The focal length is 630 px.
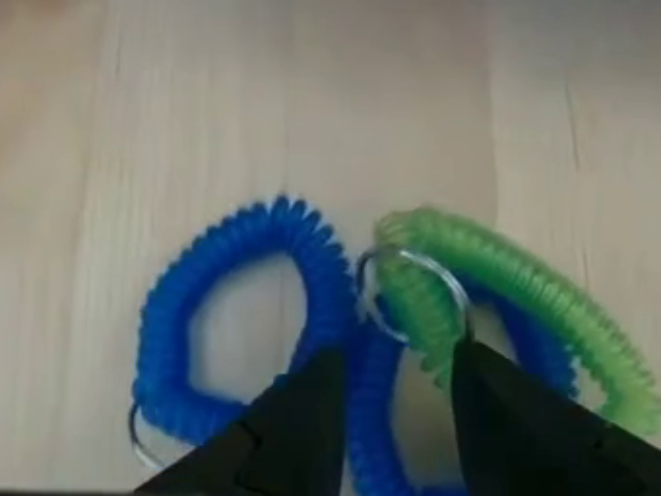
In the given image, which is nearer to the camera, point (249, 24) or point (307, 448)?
point (307, 448)

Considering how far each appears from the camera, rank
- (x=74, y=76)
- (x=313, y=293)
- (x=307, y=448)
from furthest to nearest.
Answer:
(x=74, y=76) > (x=313, y=293) > (x=307, y=448)

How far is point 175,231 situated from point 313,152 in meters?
0.036

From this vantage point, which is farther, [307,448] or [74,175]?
[74,175]

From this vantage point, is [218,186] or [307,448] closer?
[307,448]

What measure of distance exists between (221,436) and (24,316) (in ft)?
0.281

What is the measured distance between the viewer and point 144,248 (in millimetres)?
138

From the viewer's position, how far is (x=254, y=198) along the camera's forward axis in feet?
0.462

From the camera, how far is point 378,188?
0.141 m

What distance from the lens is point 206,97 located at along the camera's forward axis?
5.84 inches

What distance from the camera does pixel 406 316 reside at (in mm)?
125

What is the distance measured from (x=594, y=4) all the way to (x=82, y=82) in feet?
0.409

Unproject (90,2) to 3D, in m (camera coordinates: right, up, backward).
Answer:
(-0.060, 0.061, -0.157)

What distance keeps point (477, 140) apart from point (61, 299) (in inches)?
3.90

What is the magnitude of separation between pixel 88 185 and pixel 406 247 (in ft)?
0.242

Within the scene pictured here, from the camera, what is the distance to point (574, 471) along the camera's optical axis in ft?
0.207

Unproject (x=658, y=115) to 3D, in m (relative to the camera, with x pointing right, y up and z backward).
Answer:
(0.075, 0.030, -0.144)

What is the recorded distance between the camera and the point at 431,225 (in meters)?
0.128

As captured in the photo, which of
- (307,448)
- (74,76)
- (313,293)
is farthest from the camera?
(74,76)

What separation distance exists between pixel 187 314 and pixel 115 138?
0.157 feet

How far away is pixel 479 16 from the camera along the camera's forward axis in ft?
0.500

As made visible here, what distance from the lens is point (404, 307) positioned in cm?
12.5

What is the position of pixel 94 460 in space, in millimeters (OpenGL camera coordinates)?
(-48, -43, -126)
